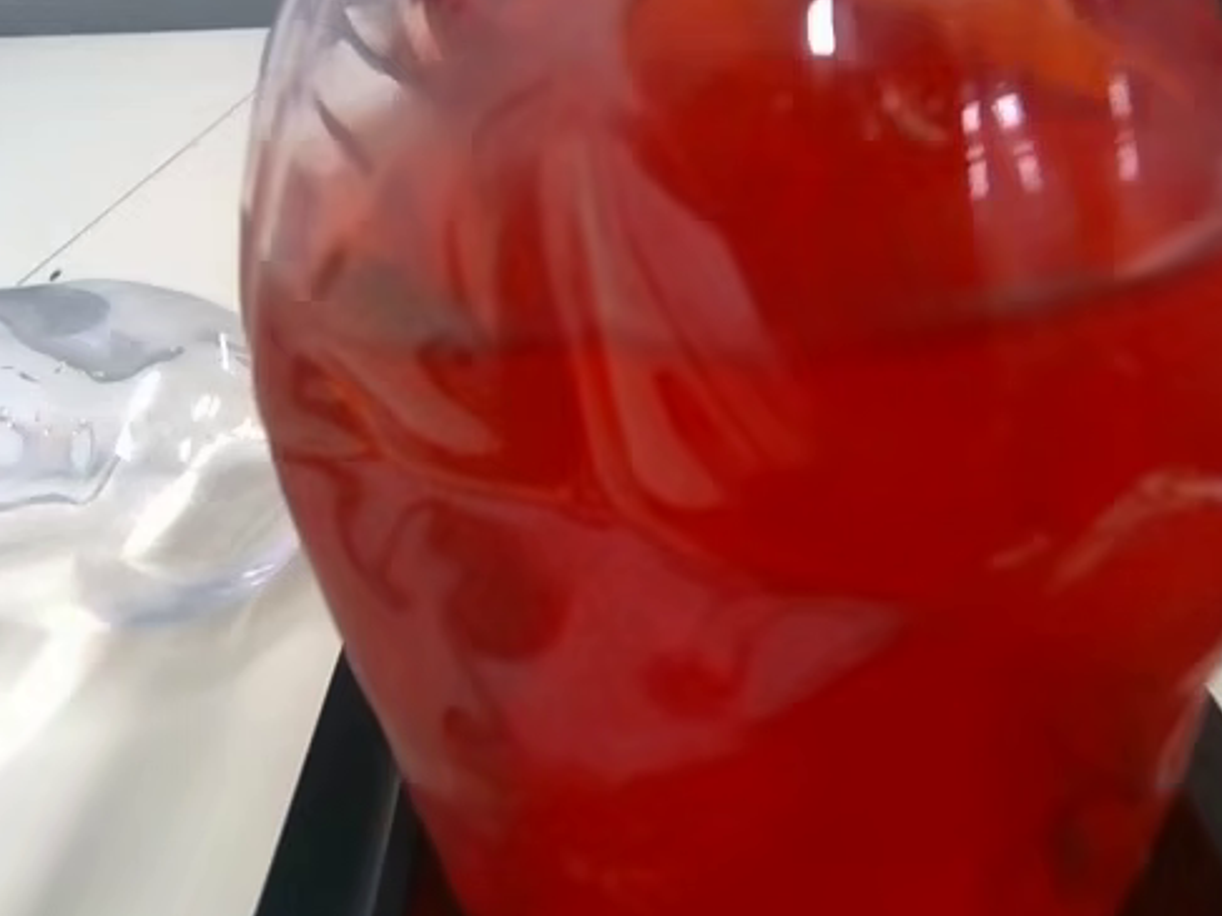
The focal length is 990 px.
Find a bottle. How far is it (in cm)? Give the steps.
Location: (48, 447)
Edge pixels: (62, 284), (62, 626)
Span in pixels = 626 - 284 = 342 px
Real span ≈ 7.5 cm
Distance = focal length * real span / span in pixels = 990 * 7.5 / 342 = 21.7 cm
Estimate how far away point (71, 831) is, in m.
0.175
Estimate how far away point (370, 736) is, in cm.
6.9
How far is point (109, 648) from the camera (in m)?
0.207
